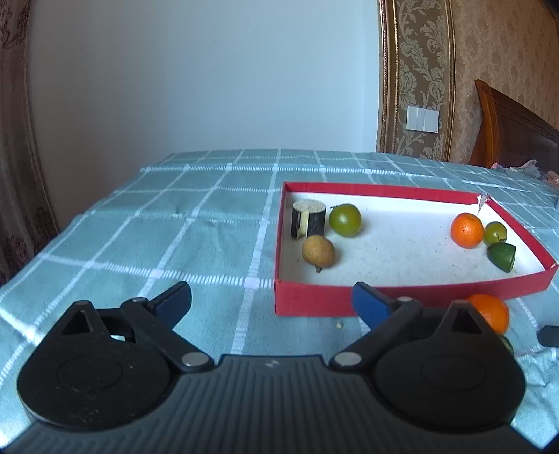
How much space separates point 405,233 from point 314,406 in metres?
0.27

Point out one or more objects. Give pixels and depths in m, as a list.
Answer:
- brown longan (318, 251): 0.213 m
- green tomato (345, 220): 0.249 m
- dark sugarcane stub (308, 219): 0.243 m

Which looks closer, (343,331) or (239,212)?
(343,331)

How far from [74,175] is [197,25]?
2.126 ft

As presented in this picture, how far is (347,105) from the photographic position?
2.634 ft

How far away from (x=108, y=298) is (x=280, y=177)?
33.4 cm

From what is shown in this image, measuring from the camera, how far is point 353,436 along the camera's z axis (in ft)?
0.11

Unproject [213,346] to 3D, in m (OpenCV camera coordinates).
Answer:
(-0.038, 0.082, 0.154)

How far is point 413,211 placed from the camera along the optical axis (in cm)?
31.2

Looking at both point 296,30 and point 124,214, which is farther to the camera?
point 296,30

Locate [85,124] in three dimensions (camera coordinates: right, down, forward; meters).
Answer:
(-0.615, -0.317, 0.653)

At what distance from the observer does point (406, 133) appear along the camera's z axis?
806 mm

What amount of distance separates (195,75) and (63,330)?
0.80m

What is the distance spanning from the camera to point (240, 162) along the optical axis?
531mm

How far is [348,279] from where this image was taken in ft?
0.68

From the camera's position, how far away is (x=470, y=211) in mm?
305

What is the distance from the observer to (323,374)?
0.06 metres

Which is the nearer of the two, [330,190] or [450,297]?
[450,297]
